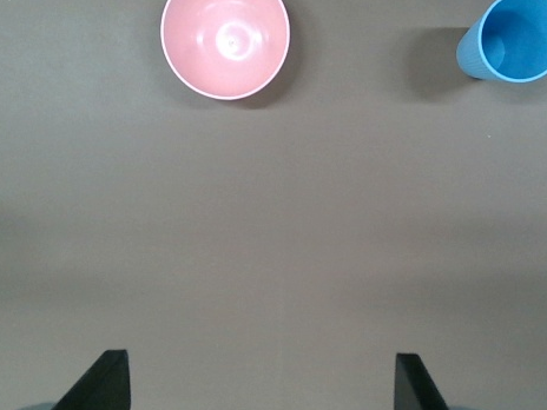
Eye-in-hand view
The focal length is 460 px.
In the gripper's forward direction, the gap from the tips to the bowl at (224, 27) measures 37.8 centimeters.
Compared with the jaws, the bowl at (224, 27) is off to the left.
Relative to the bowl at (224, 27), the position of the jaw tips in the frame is lower.
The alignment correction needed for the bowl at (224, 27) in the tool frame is 6.7 centimeters to the left and 21.0 centimeters up.
